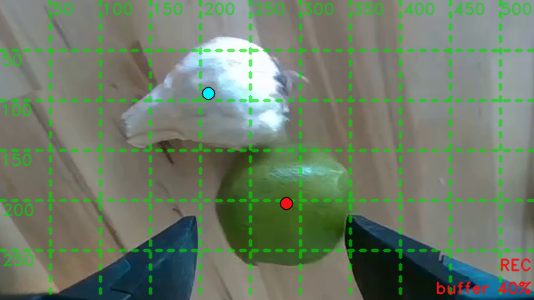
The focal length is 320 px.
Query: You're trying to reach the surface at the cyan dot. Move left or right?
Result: Left.
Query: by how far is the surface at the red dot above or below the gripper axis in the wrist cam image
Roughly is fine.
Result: Up by 1cm.
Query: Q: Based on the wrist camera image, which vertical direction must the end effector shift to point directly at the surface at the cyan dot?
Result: Up.
